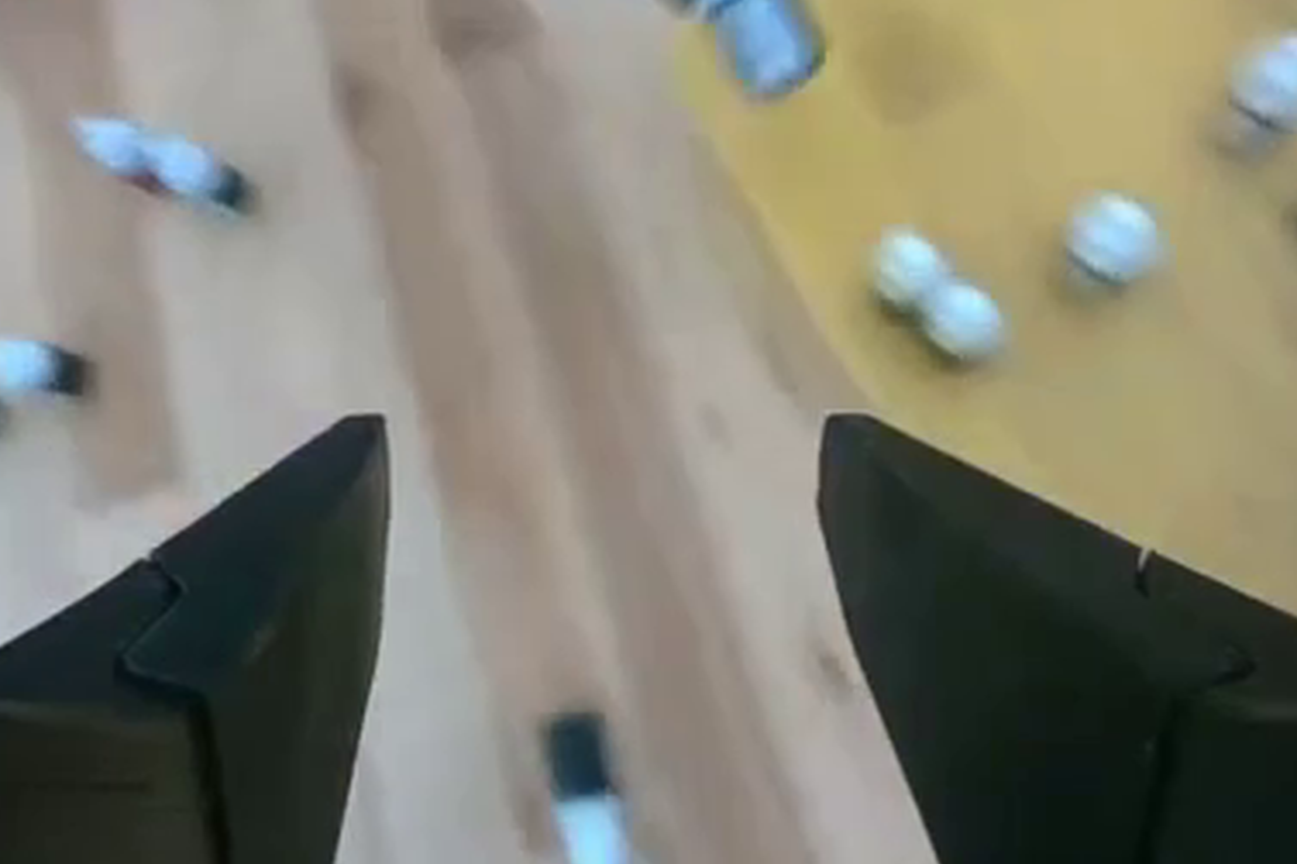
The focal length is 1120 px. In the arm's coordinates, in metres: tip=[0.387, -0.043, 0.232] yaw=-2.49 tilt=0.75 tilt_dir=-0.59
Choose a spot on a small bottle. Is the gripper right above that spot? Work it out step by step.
Small bottle: pixel (1288, 74)
Going straight down, the gripper lands at: (777, 598)
Error right in the image ~ 0.144 m
Error up in the image ~ 0.126 m
Image right, in the arm's axes = (cos(yaw), sin(yaw)) = (cos(-2.49), sin(-2.49)) = (-0.795, -0.606)
Image up, in the arm's axes = (-sin(yaw), cos(yaw)) = (0.606, -0.795)
Move = error right * image right + error up * image up = 0.144 * (-0.795, -0.606) + 0.126 * (0.606, -0.795) = (-0.038, -0.187) m
Target = tip + move = (0.387, -0.043) + (-0.038, -0.187) = (0.349, -0.230) m
Distance to move = sqrt((-0.038)**2 + (-0.187)**2) = 0.191 m
Lined up (within 0.02 m)? 0.191 >= 0.02, so no
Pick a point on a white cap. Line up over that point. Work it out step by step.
White cap: pixel (913, 270)
Going straight down, the gripper lands at: (777, 598)
Error right in the image ~ 0.046 m
Error up in the image ~ 0.083 m
Image right, in the arm's axes = (cos(yaw), sin(yaw)) = (cos(-2.49), sin(-2.49)) = (-0.795, -0.606)
Image up, in the arm's axes = (-sin(yaw), cos(yaw)) = (0.606, -0.795)
Move = error right * image right + error up * image up = 0.046 * (-0.795, -0.606) + 0.083 * (0.606, -0.795) = (0.014, -0.094) m
Target = tip + move = (0.387, -0.043) + (0.014, -0.094) = (0.401, -0.137) m
Distance to move = sqrt(0.014**2 + (-0.094)**2) = 0.095 m
Lined up already (within 0.02 m)? 0.095 >= 0.02, so no
